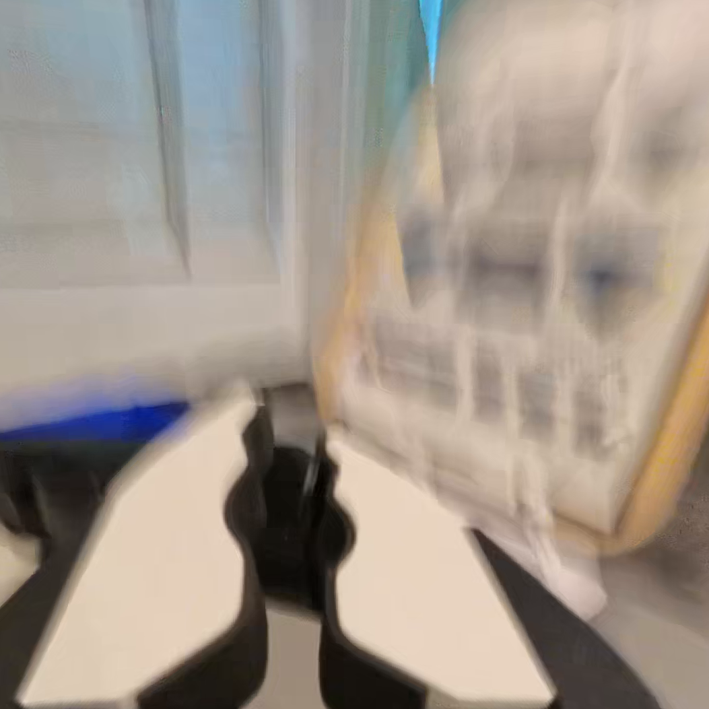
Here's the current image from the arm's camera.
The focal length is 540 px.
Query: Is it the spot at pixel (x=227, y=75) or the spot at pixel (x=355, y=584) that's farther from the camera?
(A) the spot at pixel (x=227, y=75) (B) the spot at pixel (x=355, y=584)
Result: (A)
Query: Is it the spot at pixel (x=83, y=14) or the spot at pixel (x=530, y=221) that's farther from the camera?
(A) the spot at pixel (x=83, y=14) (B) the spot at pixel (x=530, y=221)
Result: (A)
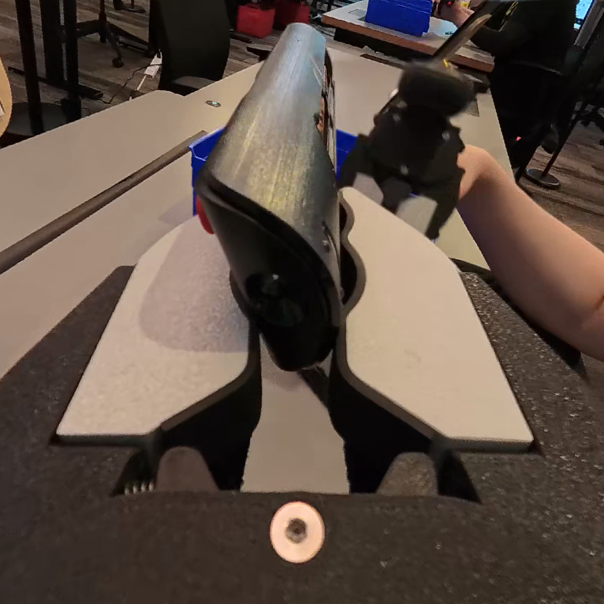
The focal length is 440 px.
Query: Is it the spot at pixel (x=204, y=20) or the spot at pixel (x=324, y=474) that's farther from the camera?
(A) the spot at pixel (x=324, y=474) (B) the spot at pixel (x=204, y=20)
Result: (B)
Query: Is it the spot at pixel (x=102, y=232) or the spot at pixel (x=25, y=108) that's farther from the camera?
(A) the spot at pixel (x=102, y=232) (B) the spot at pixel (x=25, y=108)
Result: (B)
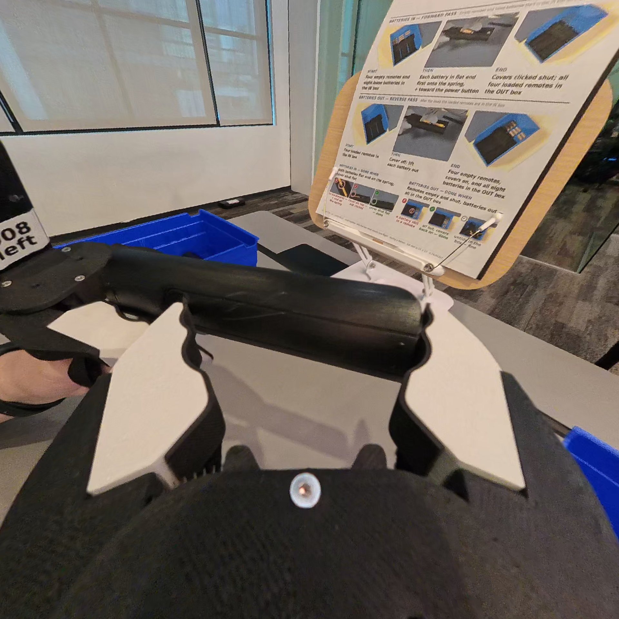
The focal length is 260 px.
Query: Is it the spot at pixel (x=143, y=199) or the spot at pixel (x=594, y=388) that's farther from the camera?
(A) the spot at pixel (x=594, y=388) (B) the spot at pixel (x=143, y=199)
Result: (B)
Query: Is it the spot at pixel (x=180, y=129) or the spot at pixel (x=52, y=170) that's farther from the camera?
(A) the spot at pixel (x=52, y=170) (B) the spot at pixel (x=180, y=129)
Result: (B)
